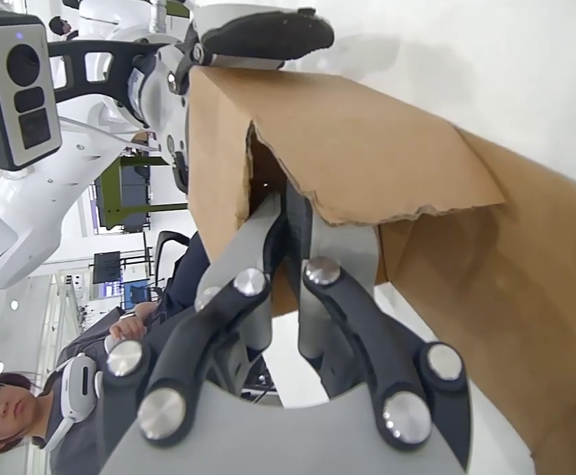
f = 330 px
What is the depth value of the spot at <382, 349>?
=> about 6.9 cm
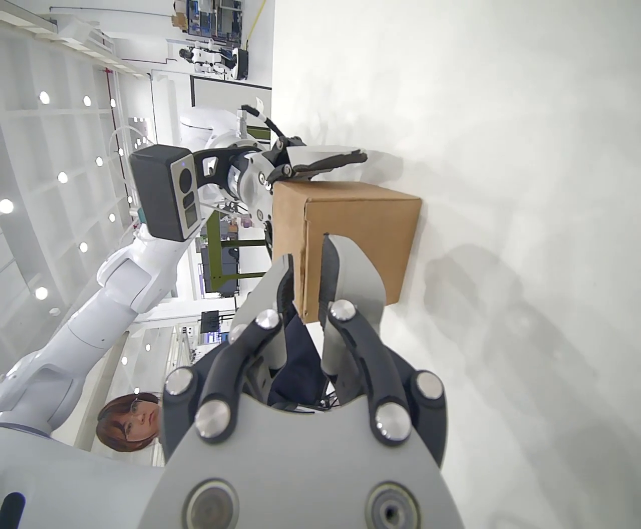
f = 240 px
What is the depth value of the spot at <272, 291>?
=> about 9.8 cm
